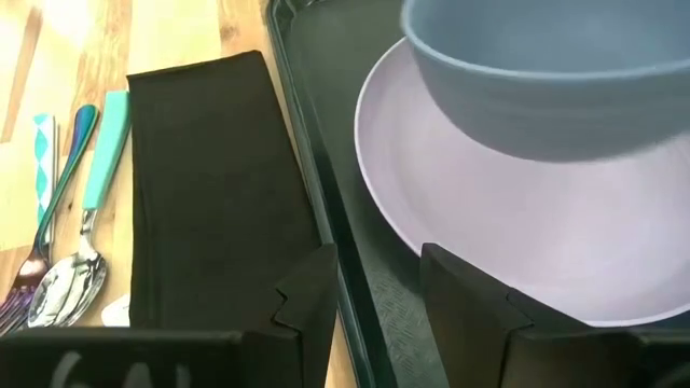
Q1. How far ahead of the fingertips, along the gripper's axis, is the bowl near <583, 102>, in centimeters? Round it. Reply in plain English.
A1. Measured along the approach axis, the fingertips are short of the bowl near <583, 102> by 3 cm.

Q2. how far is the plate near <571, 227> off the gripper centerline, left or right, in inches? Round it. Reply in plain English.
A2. To be in line with the plate near <571, 227>, the fingertips should slide 6 in to the right.

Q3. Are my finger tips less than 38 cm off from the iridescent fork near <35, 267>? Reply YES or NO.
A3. YES

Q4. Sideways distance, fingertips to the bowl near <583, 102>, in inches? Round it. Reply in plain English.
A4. Laterally, the bowl near <583, 102> lies away from the gripper tips by 3 in to the right.

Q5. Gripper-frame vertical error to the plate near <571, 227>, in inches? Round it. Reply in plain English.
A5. For the arm to point straight at the plate near <571, 227>, its up/down shift in gripper coordinates is 2 in down.

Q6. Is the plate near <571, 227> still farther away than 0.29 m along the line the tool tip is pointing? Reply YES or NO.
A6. NO

